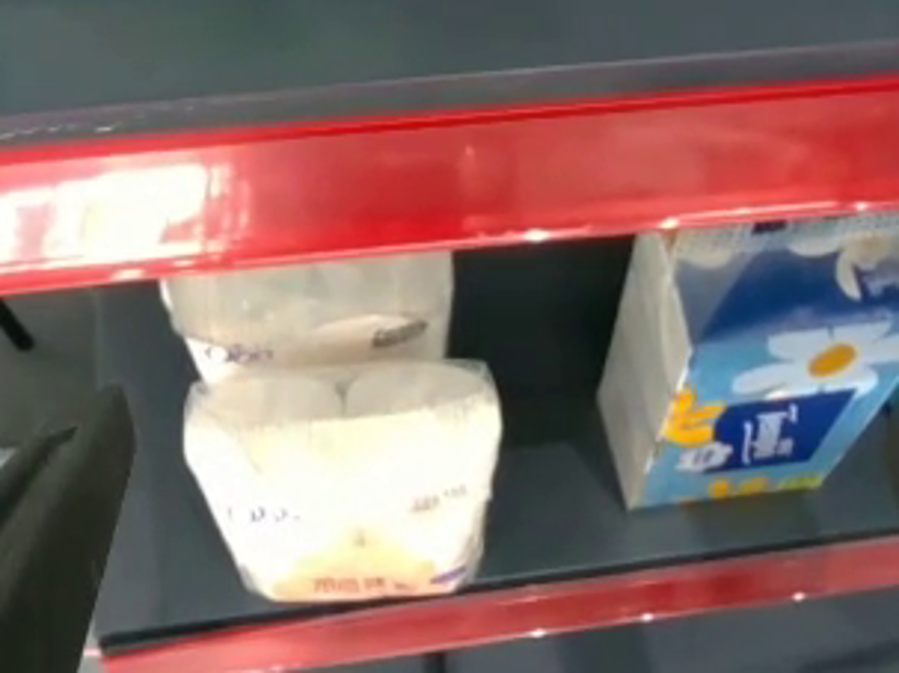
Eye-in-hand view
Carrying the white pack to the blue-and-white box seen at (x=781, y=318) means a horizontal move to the right in the frame.
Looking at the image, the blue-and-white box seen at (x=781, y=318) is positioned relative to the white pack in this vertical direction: up.
